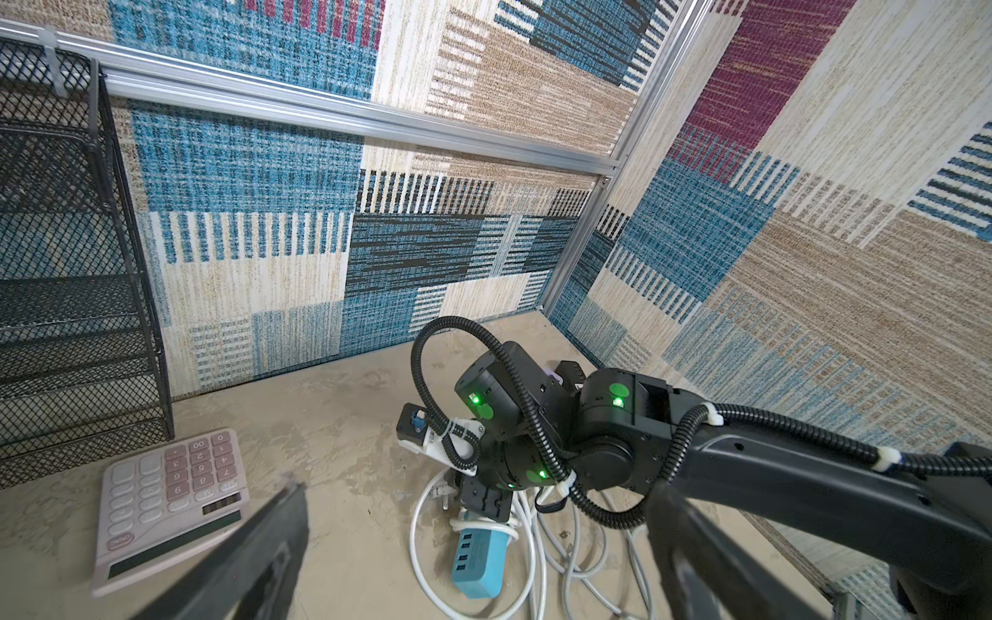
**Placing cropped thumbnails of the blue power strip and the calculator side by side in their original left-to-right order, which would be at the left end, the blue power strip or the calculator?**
The calculator

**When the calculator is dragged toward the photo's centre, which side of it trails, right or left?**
Left

